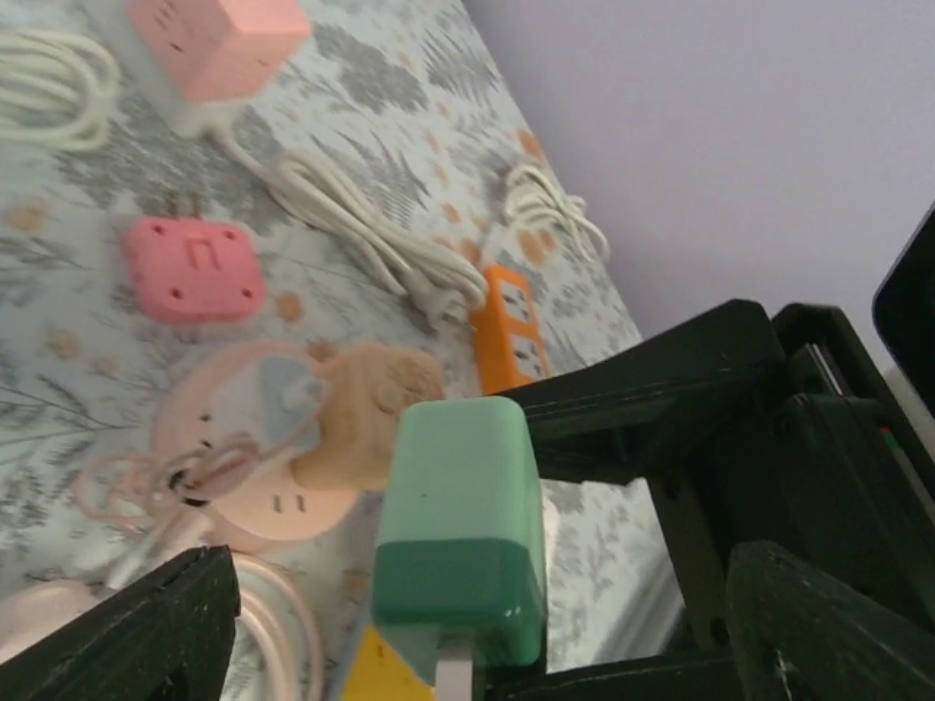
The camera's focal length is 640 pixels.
- Is the pink charger at (195, 269) rightward of where the gripper currently is?
- no
- Forward distance along the gripper's axis, fingertips to the pink charger at (195, 269)? (in cm) A rough figure will do.
- 24 centimeters
- Robot, is the mint-green USB charger plug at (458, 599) under 2 centimeters from your finger tips?
- yes
